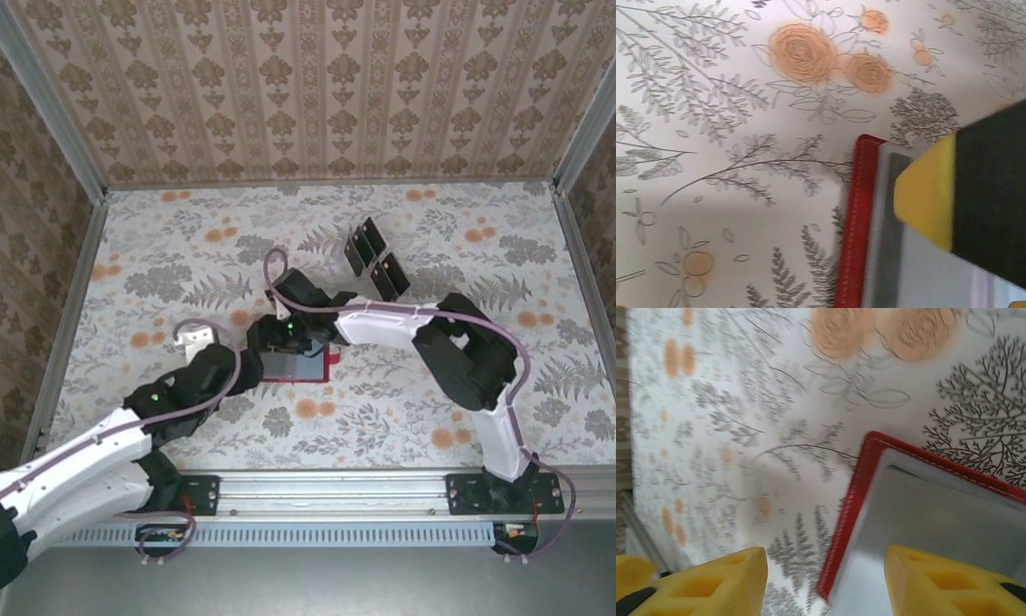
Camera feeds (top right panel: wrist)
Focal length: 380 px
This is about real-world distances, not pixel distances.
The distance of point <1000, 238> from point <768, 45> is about 165 mm.
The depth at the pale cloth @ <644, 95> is 186 mm.
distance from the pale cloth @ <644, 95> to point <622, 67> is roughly 19 mm
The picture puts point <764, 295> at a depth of 168 mm.
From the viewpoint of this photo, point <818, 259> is 181 mm away.
